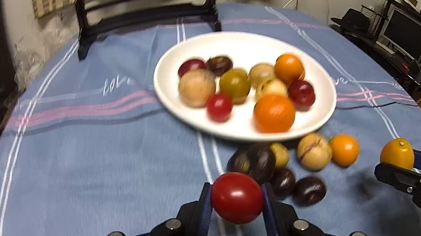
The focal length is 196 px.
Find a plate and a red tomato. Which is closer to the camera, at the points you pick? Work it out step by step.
Plate: pixel (327, 110), depth: about 22.7 cm
Red tomato: pixel (237, 198), depth: about 10.0 cm
Depths: 10.0 < 22.7
Answer: red tomato
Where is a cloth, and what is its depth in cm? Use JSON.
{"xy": [93, 159], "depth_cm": 17.5}
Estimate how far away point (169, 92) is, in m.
0.229
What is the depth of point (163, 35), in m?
0.385
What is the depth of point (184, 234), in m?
0.074
